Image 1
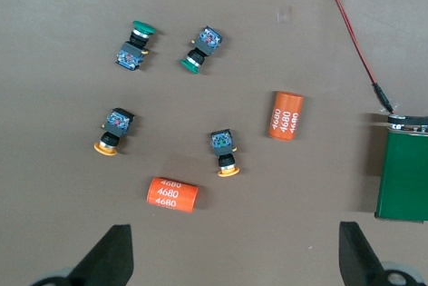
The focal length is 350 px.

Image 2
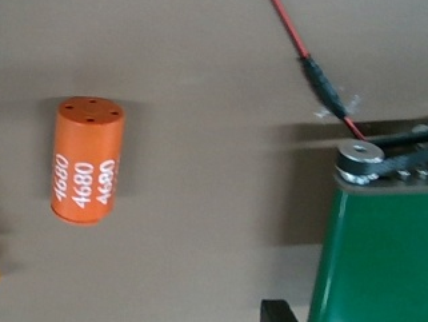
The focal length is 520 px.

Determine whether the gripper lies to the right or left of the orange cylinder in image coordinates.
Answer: right
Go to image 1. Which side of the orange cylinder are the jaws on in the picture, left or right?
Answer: left
